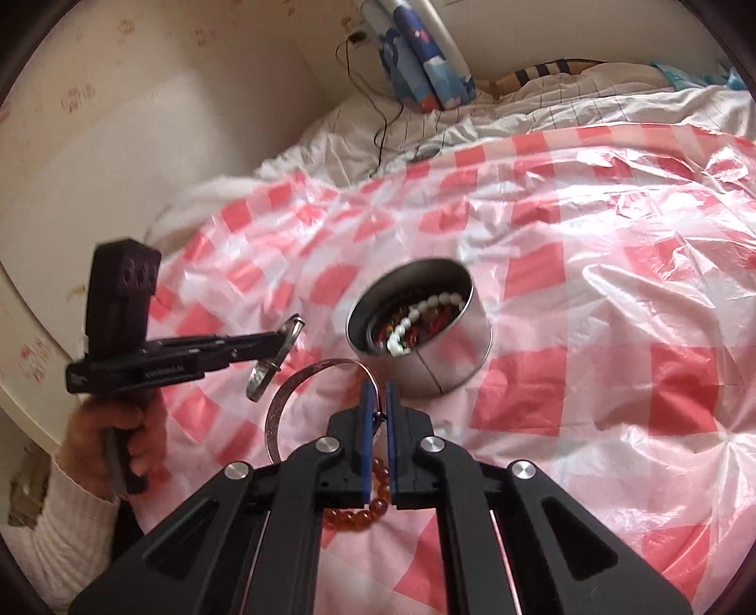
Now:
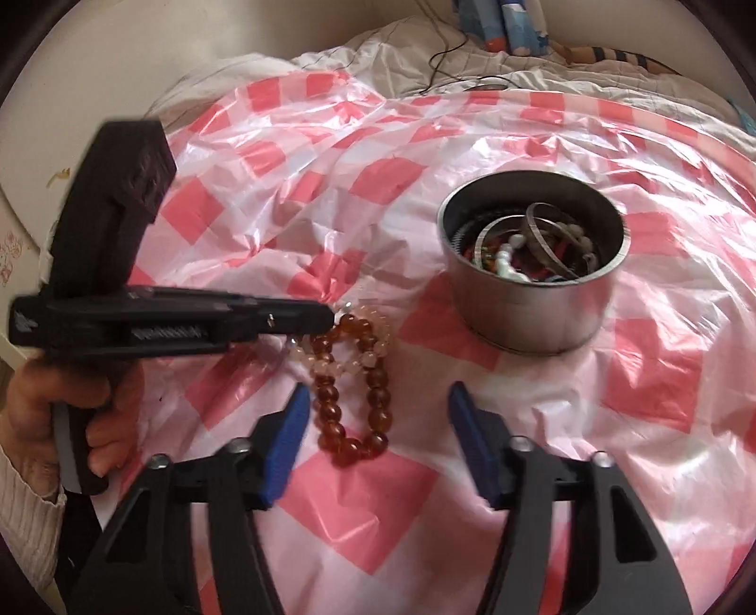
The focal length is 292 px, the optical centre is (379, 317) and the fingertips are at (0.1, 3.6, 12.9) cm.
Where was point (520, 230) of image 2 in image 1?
[411, 310]
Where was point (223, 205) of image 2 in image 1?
[223, 321]
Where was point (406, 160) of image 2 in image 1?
[345, 264]
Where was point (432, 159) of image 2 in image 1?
[364, 259]
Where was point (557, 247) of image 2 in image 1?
[442, 314]
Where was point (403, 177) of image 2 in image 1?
[344, 279]
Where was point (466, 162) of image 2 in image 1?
[388, 254]
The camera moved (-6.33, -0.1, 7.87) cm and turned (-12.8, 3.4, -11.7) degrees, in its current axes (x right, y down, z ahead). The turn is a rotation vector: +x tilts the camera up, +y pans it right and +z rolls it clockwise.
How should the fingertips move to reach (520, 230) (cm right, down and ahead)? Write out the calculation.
In image 1: (411, 310)
Lens distortion: too large to triangulate
Depth ≈ 15.0 cm
Right of the camera ≈ 8.2 cm
Down from the camera ≈ -5.1 cm
From the fingertips = (right, down, depth) - fingertips = (8.2, -5.1, 15.0) - (0.1, 3.6, 12.9) = (8.1, -8.7, 2.1) cm
Between the fingers? no
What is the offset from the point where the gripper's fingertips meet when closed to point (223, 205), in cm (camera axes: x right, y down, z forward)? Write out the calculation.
In image 1: (223, 321)
Lens distortion: too large to triangulate
Depth ≈ 26.3 cm
Right of the camera ≈ -16.7 cm
Down from the camera ≈ -12.0 cm
From the fingertips = (right, down, depth) - fingertips = (-16.7, -12.0, 26.3) - (0.1, 3.6, 12.9) = (-16.8, -15.6, 13.4) cm
Between the fingers? no
